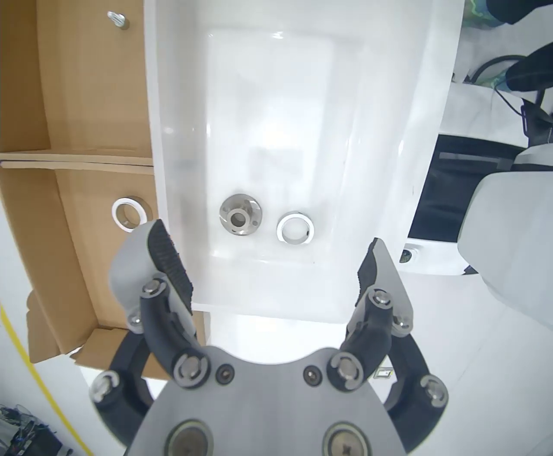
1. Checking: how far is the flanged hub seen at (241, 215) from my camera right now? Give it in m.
That's 0.260 metres.
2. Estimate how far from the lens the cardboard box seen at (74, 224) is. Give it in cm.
About 29.3 centimetres from the camera.
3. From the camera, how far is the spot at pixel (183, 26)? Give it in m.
Maybe 0.173 metres.
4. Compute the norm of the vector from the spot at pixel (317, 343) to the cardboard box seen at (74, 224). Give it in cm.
Best guess: 43.6 centimetres.
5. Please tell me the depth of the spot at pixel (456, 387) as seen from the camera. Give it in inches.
About 55.0 inches from the camera.
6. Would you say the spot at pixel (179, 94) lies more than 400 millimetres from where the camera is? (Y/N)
N
